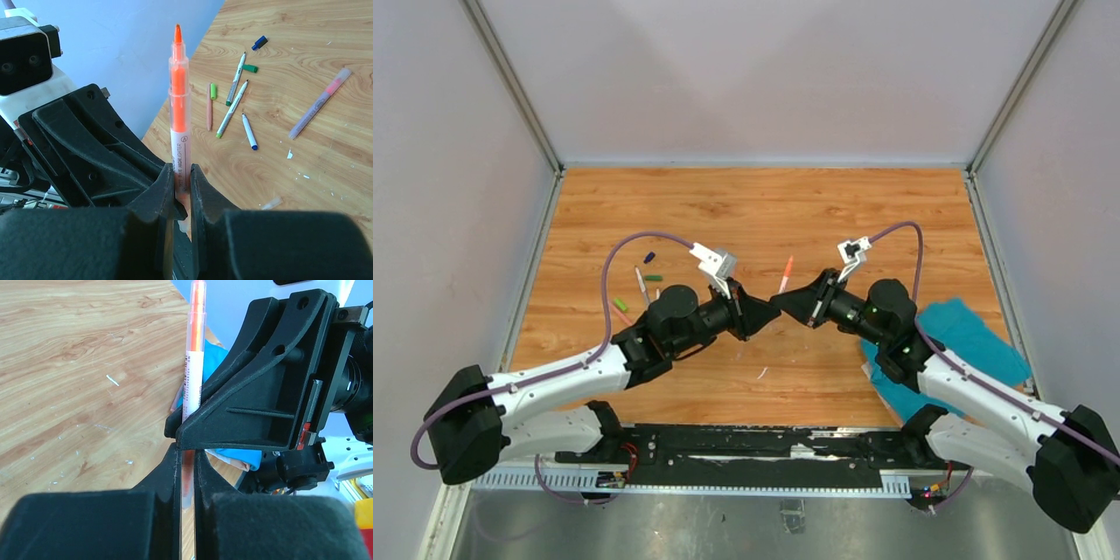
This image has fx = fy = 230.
The orange pen seen at (193,368) is how far from the camera?
Answer:
0.120m
The point at (254,320) is how far from the camera?
Answer:
0.159m
The point at (237,426) is how far from the camera?
Answer:
0.142m
The point at (171,311) is how far from the camera?
Answer:
0.579m
The point at (211,409) is how far from the camera?
Answer:
0.128m
The point at (107,368) is how far from the camera?
Answer:
0.392m
How far into the scene is the point at (328,332), counting from the camera?
Answer:
0.145m
What is the depth value of the point at (208,325)?
Answer:
0.699m
